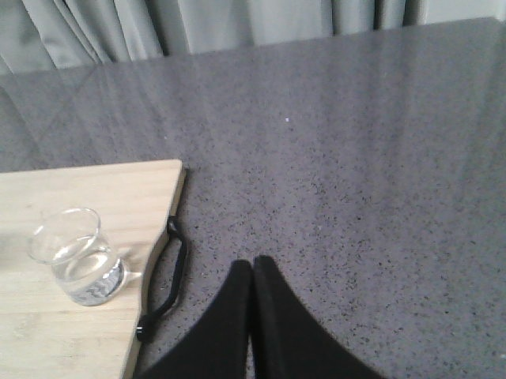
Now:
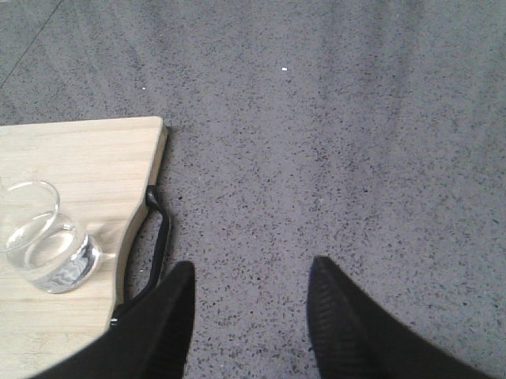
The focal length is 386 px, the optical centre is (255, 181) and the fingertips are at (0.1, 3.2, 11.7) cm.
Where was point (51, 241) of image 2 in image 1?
[87, 261]
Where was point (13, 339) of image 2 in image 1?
[51, 344]
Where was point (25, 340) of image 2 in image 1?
[62, 345]
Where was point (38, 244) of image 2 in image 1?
[77, 262]
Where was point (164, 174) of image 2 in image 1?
[182, 208]
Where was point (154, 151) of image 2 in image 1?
[175, 188]
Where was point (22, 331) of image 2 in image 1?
[60, 337]
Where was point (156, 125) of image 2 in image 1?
[176, 166]
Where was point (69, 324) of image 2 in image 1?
[100, 331]
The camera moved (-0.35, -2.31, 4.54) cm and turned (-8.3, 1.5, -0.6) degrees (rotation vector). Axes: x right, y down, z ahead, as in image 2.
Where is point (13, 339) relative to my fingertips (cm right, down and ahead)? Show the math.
In image 1: (51, 344)
Lens distortion: small
Without the rotation = (51, 344) rotated by (8.3, -1.5, 0.6) degrees = (47, 281)
Parallax in y = 281 − 339 = -58 px
Pixels from centre = 281 − 181 = 100 px
Depth = (focal length × move down − pixels from centre × move ahead) / parallax = (386 × (-2.31) − 100 × 4.54) / (-58) = (-891.66 − 454) / (-58) = -1345.66 / (-58) = 23.2 cm
Right of the camera = (x − centre x) × depth / focal length = (13 − 255) × 23.2 / 386 = -14.5 cm
Down from the camera = (y − centre y) × depth / focal length = (339 − 181) × 23.2 / 386 = 9.5 cm
Offset = (right, down, depth) − fingertips = (-14.5, 9.5, 23.2) − (0.1, 3.2, 11.7) = (-14.6, 6.3, 11.5) cm
Between the fingers? no
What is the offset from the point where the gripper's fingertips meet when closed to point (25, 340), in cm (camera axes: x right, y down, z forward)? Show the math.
In image 1: (62, 345)
Lens distortion: small
Without the rotation = (62, 345) rotated by (8.3, -1.5, 0.6) degrees = (58, 282)
Parallax in y = 282 − 340 = -58 px
Pixels from centre = 282 − 181 = 101 px
Depth = (focal length × move down − pixels from centre × move ahead) / parallax = (386 × (-2.31) − 101 × 4.54) / (-58) = (-891.66 − 458.54) / (-58) = -1350.2 / (-58) = 23.3 cm
Right of the camera = (x − centre x) × depth / focal length = (25 − 255) × 23.3 / 386 = -13.9 cm
Down from the camera = (y − centre y) × depth / focal length = (340 − 181) × 23.3 / 386 = 9.6 cm
Offset = (right, down, depth) − fingertips = (-13.9, 9.6, 23.3) − (0.1, 3.2, 11.7) = (-14.0, 6.4, 11.6) cm
Between the fingers? no
